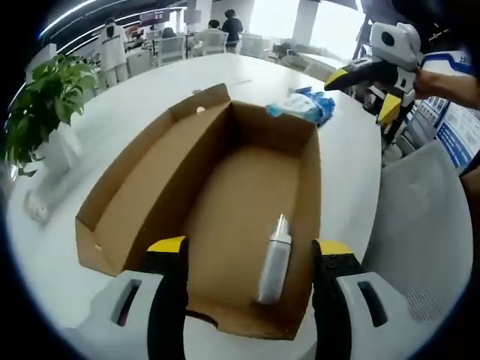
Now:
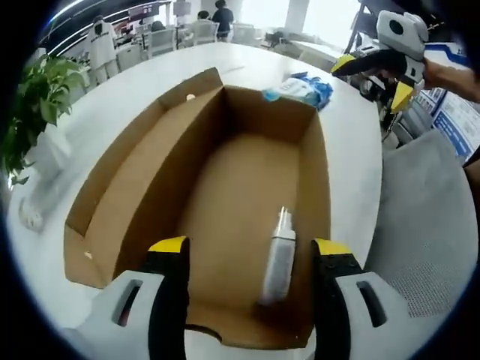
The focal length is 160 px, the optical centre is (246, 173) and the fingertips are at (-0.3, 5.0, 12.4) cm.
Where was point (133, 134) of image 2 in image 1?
[145, 140]
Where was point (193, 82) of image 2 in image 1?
[203, 96]
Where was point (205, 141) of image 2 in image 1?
[211, 153]
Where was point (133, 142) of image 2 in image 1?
[146, 148]
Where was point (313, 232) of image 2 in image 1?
[307, 236]
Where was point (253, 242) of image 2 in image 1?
[253, 243]
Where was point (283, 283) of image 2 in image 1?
[278, 283]
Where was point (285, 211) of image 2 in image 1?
[283, 217]
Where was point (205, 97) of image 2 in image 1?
[214, 111]
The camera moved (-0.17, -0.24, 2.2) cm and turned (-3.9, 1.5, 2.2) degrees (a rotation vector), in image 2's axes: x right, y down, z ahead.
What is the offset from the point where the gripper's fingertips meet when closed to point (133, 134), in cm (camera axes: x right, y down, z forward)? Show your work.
In image 1: (145, 140)
Lens distortion: too large to triangulate
Depth by eye ≈ 22.3 cm
Right of the camera ≈ -20.1 cm
Down from the camera ≈ -6.9 cm
From the fingertips = (right, down, depth) - fingertips = (-20.1, -6.9, 22.3) - (-0.3, 5.0, 12.4) = (-19.8, -11.9, 9.9) cm
Between the fingers? no
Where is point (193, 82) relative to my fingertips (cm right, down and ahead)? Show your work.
In image 1: (203, 96)
Lens distortion: too large to triangulate
Depth by eye ≈ 23.4 cm
Right of the camera ≈ -9.4 cm
Down from the camera ≈ -15.8 cm
From the fingertips = (right, down, depth) - fingertips = (-9.4, -15.8, 23.4) - (-0.3, 5.0, 12.4) = (-9.1, -20.8, 11.0) cm
Between the fingers? no
